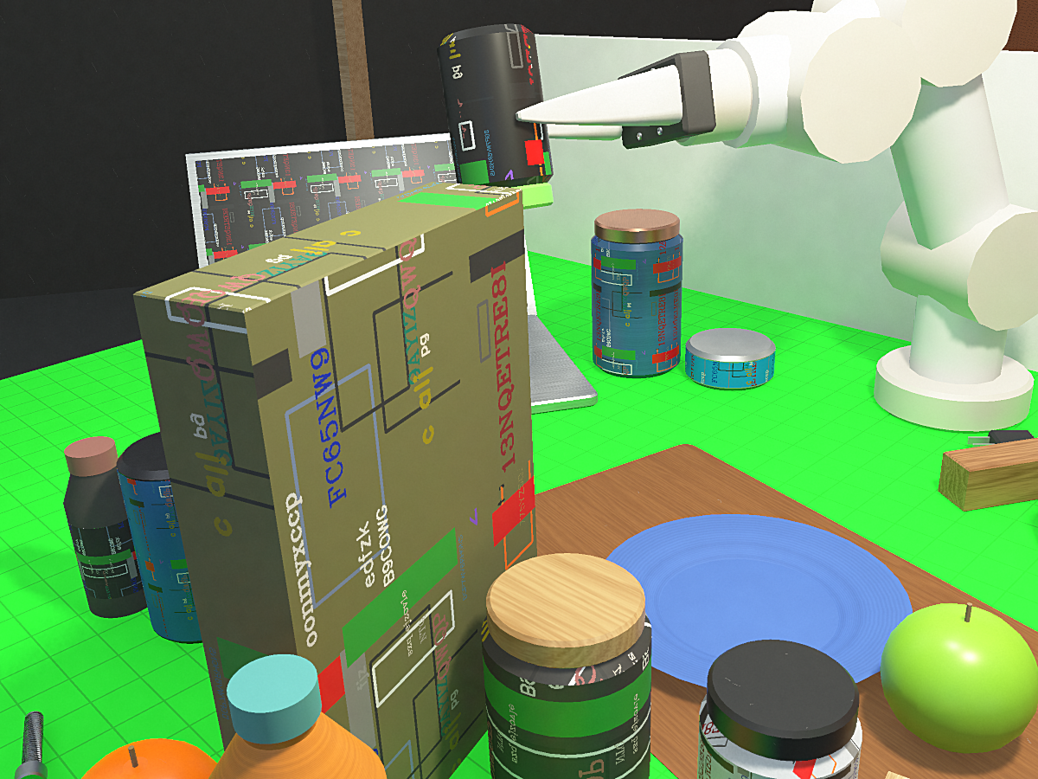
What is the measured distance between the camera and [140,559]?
620mm

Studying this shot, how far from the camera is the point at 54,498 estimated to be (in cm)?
82.1

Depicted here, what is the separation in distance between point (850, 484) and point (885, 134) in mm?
262

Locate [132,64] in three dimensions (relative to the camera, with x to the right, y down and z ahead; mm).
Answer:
(-1333, -1121, 3523)

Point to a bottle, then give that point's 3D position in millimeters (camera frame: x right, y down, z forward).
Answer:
[101, 530], at (-262, 88, 641)

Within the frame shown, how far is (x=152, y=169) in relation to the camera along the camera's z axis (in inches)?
144.35

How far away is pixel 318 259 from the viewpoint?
0.393 metres

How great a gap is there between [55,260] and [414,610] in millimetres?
3697

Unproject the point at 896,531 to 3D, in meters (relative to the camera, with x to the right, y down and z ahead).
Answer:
(0.268, 0.100, 0.724)

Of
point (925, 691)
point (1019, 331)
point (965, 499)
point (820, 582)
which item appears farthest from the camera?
point (1019, 331)

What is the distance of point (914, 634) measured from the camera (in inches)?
20.36

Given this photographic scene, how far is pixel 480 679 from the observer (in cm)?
53.8

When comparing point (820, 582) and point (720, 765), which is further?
point (820, 582)

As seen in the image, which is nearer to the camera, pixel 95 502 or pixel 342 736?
pixel 342 736

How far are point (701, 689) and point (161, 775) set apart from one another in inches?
11.48

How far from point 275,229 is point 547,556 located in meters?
0.707

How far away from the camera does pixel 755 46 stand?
0.704m

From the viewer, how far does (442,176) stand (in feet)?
3.773
